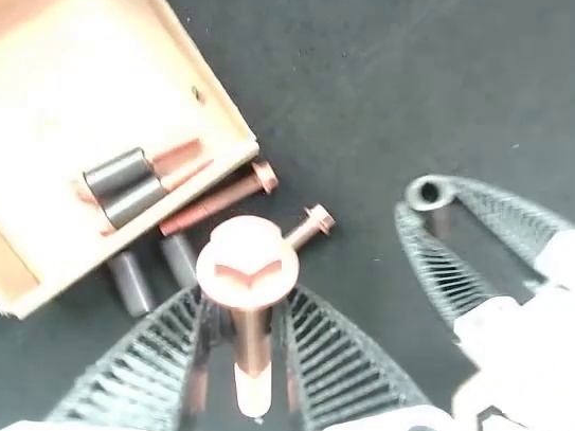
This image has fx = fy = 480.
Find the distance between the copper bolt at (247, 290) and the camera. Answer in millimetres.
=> 108 millimetres
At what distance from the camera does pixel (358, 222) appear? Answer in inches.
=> 11.4 inches
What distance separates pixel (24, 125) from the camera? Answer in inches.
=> 10.9 inches
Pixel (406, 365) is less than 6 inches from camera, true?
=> no
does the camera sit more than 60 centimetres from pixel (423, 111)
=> no
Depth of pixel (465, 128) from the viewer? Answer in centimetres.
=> 29.2 centimetres
